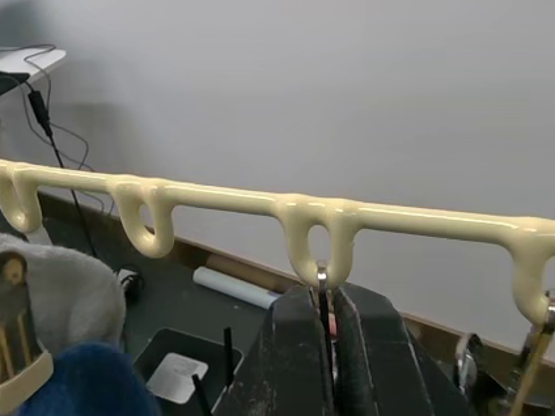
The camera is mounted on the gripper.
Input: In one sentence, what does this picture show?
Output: A cream-coloured rail with looped hooks runs across the view in front of a plain pale wall, with dark gripper fingers reaching up towards it from below.
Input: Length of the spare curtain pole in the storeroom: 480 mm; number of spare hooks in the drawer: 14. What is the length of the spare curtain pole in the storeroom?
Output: The spare curtain pole in the storeroom is 480 mm long.
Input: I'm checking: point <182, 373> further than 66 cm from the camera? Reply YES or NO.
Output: YES.
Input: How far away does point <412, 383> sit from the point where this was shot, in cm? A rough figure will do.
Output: 7 cm.
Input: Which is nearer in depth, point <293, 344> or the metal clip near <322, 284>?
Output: Point <293, 344>.
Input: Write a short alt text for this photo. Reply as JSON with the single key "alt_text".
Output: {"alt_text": "A cream-coloured rail with hanging loops in front of a pale wall, with black gripper fingers below it"}
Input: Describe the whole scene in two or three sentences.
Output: A glossy cream rail with downward loops crosses the picture in front of a pale grey wall, and black gripper fingers point towards one of the loops. Fuzzy grey and blue items are at the lower left, and something with a metal end hangs from the rail at the right. Behind them are a dark floor with a white roll and a black tray, and cables hanging from a white surface at the upper left.
